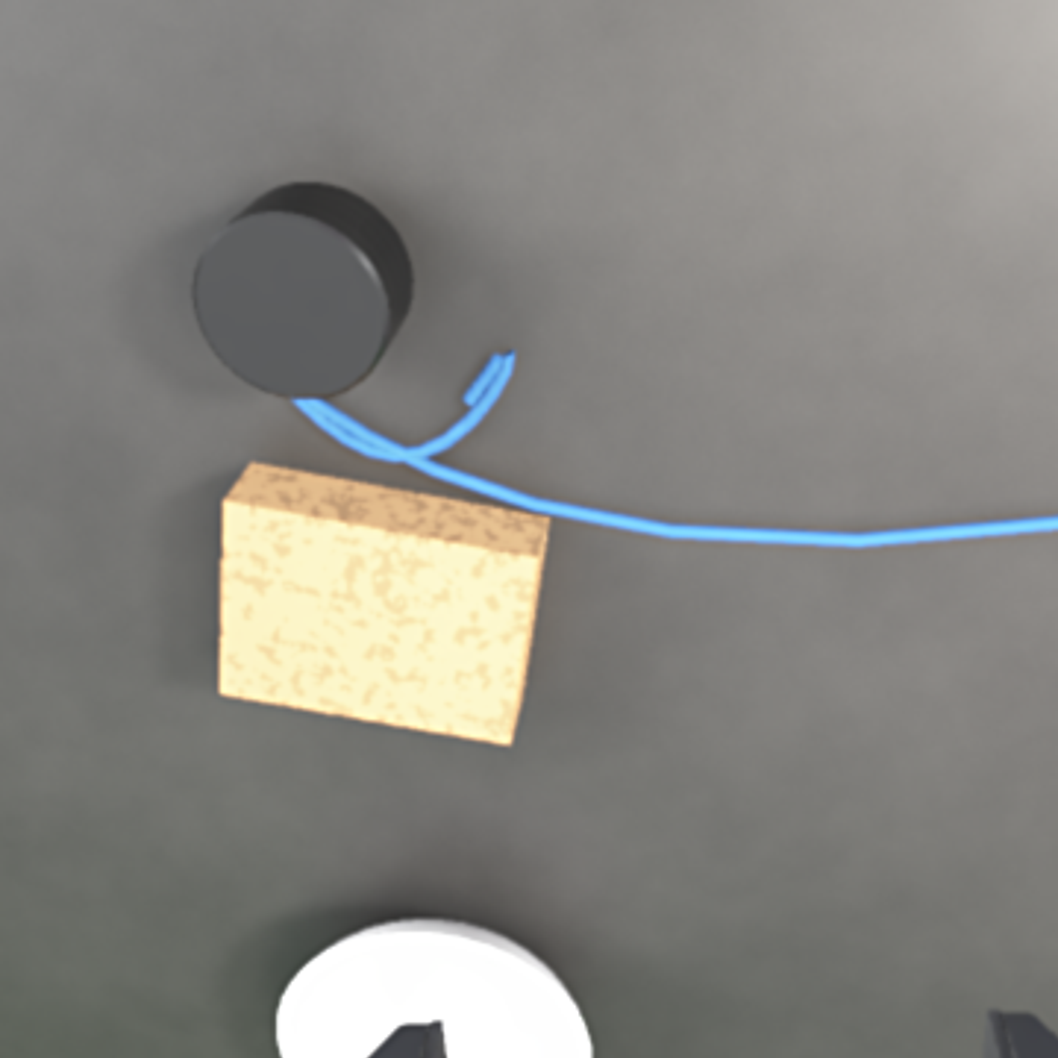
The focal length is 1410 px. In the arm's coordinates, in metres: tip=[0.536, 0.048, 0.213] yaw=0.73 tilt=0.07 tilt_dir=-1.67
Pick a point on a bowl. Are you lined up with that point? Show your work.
Bowl: at (483, 1009)
Going straight down, the gripper lands at: (751, 221)
Offset right in the image ≈ -0.080 m
Offset up in the image ≈ -0.238 m
Image right, in the arm's axes = (cos(yaw), sin(yaw)) = (cos(0.73), sin(0.73)) = (0.745, 0.667)
Image up, in the arm's axes = (-sin(yaw), cos(yaw)) = (-0.667, 0.745)
Move = offset right · image right + offset up · image up = -0.080 · (0.745, 0.667) + (-0.238) · (-0.667, 0.745) = (0.099, -0.231) m
Goal = tip + move = (0.536, 0.048) + (0.099, -0.231) = (0.635, -0.183) m
Distance to move = √(0.099² + (-0.231)²) = 0.251 m
Lined up (within 0.02 m)? 0.251 ≥ 0.02, so no
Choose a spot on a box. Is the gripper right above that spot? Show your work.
Box: at (377, 603)
Going straight down, the gripper lands at: (751, 221)
Offset right in the image ≈ -0.087 m
Offset up in the image ≈ -0.084 m
Image right, in the arm's axes = (cos(yaw), sin(yaw)) = (cos(0.73), sin(0.73)) = (0.745, 0.667)
Image up, in the arm's axes = (-sin(yaw), cos(yaw)) = (-0.667, 0.745)
Move = offset right · image right + offset up · image up = -0.087 · (0.745, 0.667) + (-0.084) · (-0.667, 0.745) = (-0.009, -0.121) m
Goal = tip + move = (0.536, 0.048) + (-0.009, -0.121) = (0.527, -0.073) m
Distance to move = √((-0.009)² + (-0.121)²) = 0.121 m
Lined up (within 0.02 m)? 0.121 ≥ 0.02, so no
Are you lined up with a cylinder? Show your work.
Cylinder: at (304, 289)
Going straight down, the gripper lands at: (751, 221)
Offset right in the image ≈ -0.092 m
Offset up in the image ≈ -0.007 m
Image right, in the arm's axes = (cos(yaw), sin(yaw)) = (cos(0.73), sin(0.73)) = (0.745, 0.667)
Image up, in the arm's axes = (-sin(yaw), cos(yaw)) = (-0.667, 0.745)
Move = offset right · image right + offset up · image up = -0.092 · (0.745, 0.667) + (-0.007) · (-0.667, 0.745) = (-0.064, -0.067) m
Goal = tip + move = (0.536, 0.048) + (-0.064, -0.067) = (0.472, -0.019) m
Distance to move = √((-0.064)² + (-0.067)²) = 0.093 m
Lined up (within 0.02 m)? 0.093 ≥ 0.02, so no
